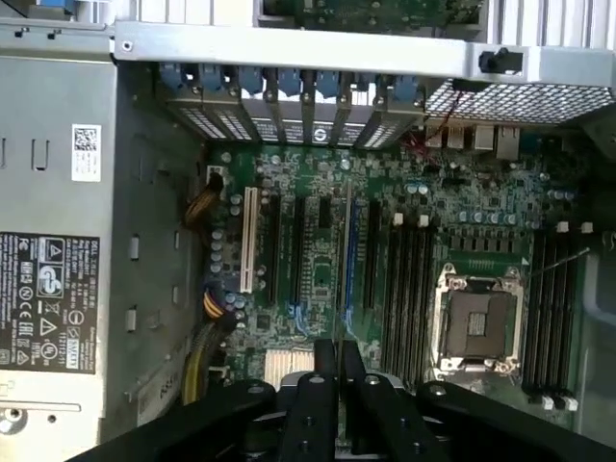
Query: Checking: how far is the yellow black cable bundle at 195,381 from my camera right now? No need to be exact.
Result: 24 centimeters.
